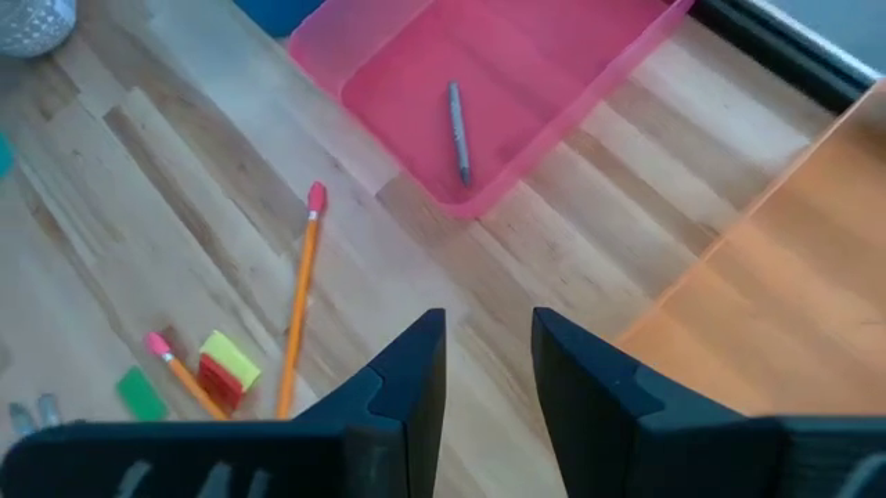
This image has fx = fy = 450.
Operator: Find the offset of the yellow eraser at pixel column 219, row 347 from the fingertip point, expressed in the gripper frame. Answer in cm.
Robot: left 19.1, down 13.5, forward 19.9
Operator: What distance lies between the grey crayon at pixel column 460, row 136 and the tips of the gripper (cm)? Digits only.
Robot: 26.2
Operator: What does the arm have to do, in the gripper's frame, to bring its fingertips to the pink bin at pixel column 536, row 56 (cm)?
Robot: right 5.5, up 7.6, forward 29.3
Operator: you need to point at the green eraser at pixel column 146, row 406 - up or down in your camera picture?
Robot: down
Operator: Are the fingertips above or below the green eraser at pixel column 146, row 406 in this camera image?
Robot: above
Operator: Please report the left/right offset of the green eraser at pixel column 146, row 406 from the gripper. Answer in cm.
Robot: left 25.0
